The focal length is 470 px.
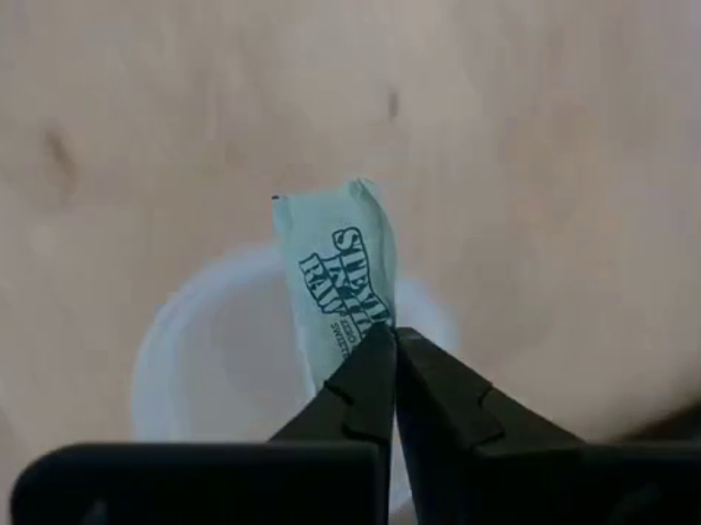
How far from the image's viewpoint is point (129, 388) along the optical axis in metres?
0.198

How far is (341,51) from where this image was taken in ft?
0.591

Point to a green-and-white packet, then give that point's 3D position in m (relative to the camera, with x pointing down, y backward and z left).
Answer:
(342, 280), at (0.005, -0.118, 0.002)

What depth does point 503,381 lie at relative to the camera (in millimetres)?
219

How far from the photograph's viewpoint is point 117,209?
0.182m

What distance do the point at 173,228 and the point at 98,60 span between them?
0.216 ft

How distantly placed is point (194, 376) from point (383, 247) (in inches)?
4.83

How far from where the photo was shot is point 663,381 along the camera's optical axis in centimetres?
23.0

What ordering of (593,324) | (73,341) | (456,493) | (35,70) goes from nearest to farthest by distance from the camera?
(456,493) → (35,70) → (73,341) → (593,324)

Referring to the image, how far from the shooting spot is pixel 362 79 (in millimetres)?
183

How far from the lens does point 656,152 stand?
20.4 centimetres

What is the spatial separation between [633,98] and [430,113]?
0.287 ft

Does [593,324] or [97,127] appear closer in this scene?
[97,127]

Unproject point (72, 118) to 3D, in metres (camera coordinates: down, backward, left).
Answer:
(-0.054, -0.174, 0.104)

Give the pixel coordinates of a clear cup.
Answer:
(203, 379)

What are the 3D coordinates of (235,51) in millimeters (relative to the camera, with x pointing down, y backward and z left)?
(-79, -176, 43)

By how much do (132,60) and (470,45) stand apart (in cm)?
12.9

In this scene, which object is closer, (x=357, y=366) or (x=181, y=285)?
(x=357, y=366)

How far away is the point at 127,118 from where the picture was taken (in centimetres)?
17.6
